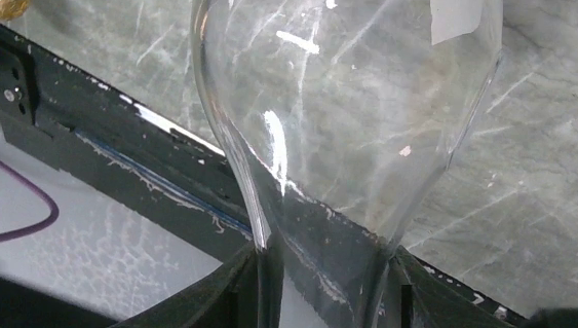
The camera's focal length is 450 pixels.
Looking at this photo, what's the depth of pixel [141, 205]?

About 0.420 metres

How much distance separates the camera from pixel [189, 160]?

About 0.363 metres

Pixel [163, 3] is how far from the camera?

About 0.304 metres

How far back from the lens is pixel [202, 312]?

About 0.086 metres

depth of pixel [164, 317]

About 0.083 metres

